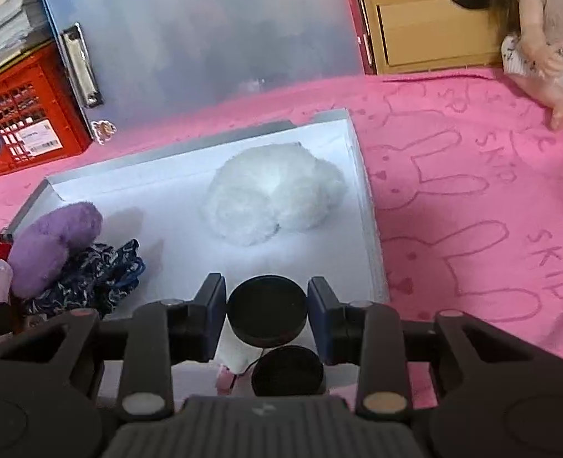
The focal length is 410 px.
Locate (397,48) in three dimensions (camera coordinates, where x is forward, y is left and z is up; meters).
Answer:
(0.401, -0.127, 0.191)

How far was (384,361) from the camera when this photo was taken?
7.4 cm

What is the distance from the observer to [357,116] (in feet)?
1.192

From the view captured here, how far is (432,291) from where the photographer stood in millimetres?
214

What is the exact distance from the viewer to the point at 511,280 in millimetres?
202

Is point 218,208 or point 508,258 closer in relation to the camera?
point 508,258

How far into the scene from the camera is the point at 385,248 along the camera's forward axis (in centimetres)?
24.6

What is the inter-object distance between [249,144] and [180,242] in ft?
0.337

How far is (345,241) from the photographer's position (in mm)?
252

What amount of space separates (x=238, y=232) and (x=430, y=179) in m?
0.139

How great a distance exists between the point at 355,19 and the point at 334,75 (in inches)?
2.55

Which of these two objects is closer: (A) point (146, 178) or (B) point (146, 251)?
(B) point (146, 251)

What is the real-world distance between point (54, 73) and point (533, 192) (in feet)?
1.688

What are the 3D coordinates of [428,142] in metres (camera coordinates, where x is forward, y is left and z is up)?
(0.310, -0.118, 0.067)

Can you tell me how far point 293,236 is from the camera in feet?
0.872

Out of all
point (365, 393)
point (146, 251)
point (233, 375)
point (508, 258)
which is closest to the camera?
point (365, 393)

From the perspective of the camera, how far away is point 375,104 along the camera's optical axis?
369mm

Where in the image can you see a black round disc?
(267,312)
